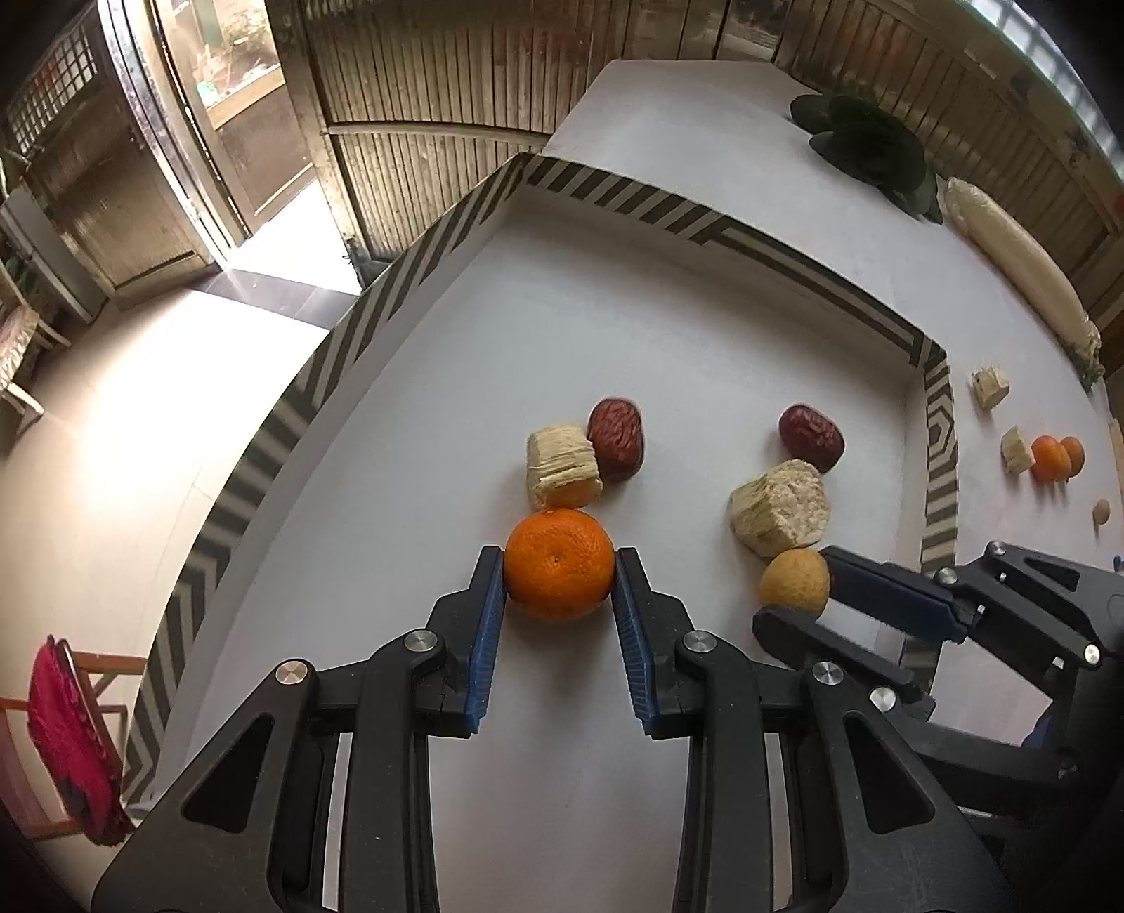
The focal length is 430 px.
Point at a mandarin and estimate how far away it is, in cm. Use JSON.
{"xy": [560, 559], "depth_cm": 10.6}
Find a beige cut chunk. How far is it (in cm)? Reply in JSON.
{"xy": [778, 511], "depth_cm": 12.0}
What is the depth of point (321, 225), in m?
1.297
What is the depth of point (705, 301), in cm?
17.2
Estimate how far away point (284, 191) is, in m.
1.313
